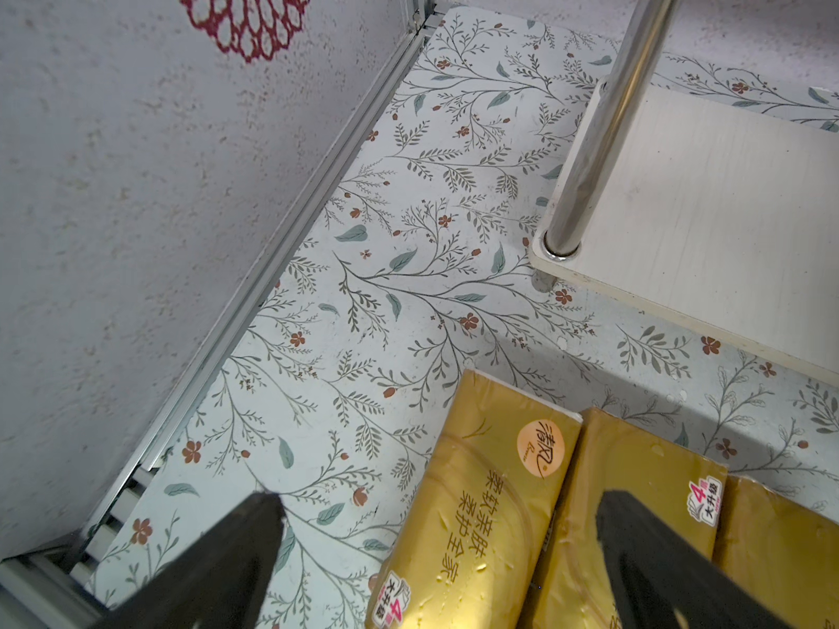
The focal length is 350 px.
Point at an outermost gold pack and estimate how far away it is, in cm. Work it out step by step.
Position in the image: (457, 568)
Edges: (415, 497), (542, 543)
Span in pixels = sqrt((542 - 415)^2 + (543 - 497)^2) = 135 px
Physical span: about 7.8 cm
Distance = focal length * physical span / span in pixels = 350 * 7.8 / 135 = 20.2 cm
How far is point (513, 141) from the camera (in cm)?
39.2
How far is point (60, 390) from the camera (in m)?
0.27
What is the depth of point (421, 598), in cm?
19.1
